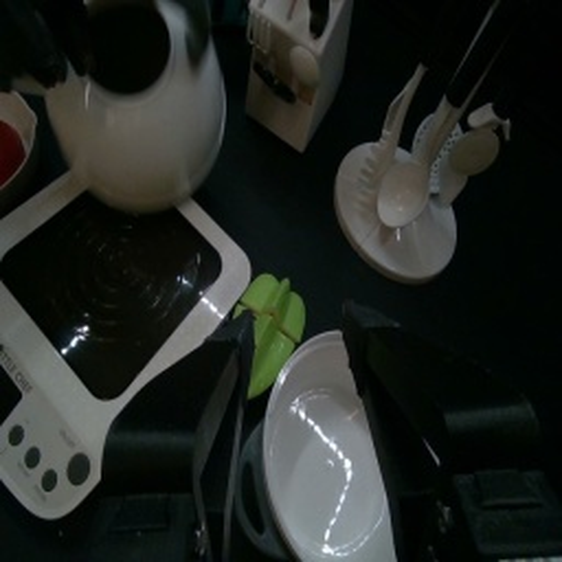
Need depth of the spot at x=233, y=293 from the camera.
About 0.254m.
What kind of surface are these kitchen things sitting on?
They are sitting on a dark, nearly black surface.
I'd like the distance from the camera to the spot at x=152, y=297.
About 0.241m.
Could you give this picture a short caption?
Gripper among toy-like kitchen items on a dark surface
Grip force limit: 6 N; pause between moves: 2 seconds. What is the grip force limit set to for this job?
The grip force limit is set to 6 N.
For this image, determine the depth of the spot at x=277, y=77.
About 0.328m.
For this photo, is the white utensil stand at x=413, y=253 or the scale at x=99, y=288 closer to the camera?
The scale.
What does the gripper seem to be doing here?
It seems to be reaching around a white-lined pot or bowl, perhaps to pick it up or set it down.
